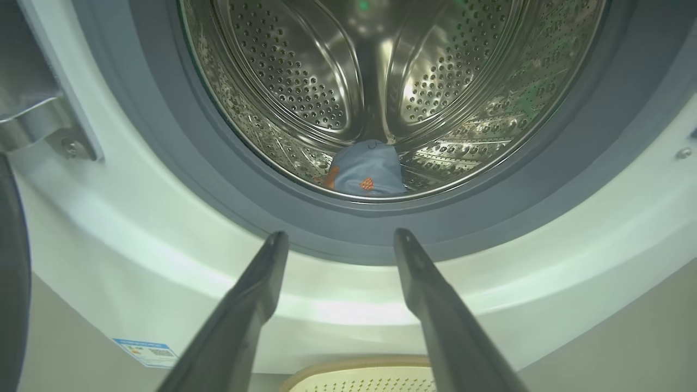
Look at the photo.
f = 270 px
Question: closer to camera: the spot at pixel [122, 74] or the spot at pixel [528, 203]?
A) the spot at pixel [528, 203] B) the spot at pixel [122, 74]
Answer: B

Question: What distance separates the spot at pixel [89, 351] from the camera?
A) 0.394 meters B) 1.828 meters C) 0.848 meters
Answer: A

Question: What's the camera depth reading for the spot at pixel [267, 194]?
A) 0.640 meters B) 0.213 meters C) 0.369 meters
Answer: B

Question: Determine the distance from the spot at pixel [89, 351] to the spot at pixel [561, 224].
A) 0.643 meters B) 0.365 meters
Answer: A

